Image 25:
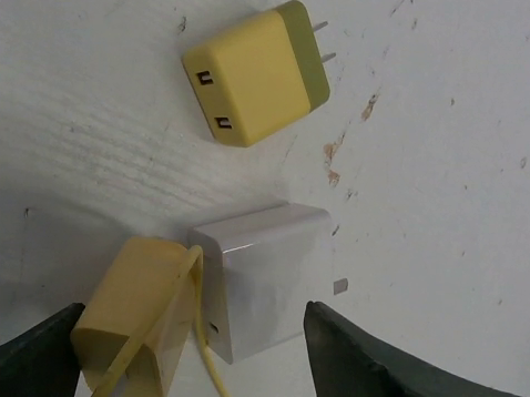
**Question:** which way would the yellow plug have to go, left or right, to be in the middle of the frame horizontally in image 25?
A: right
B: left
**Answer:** A: right

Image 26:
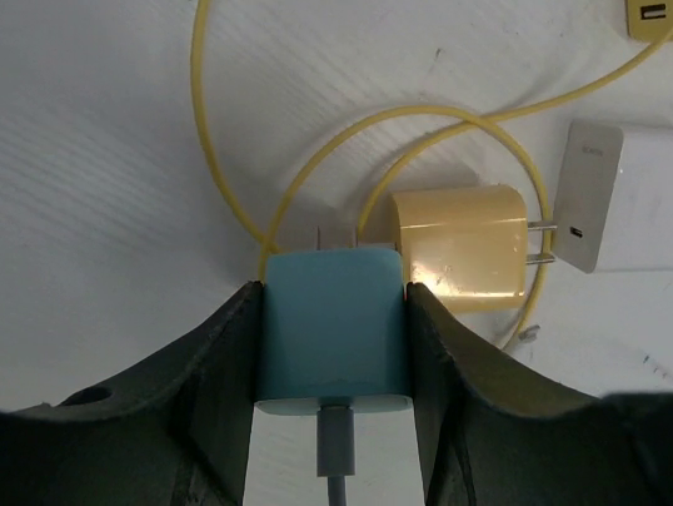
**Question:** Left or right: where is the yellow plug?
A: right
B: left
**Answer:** A: right

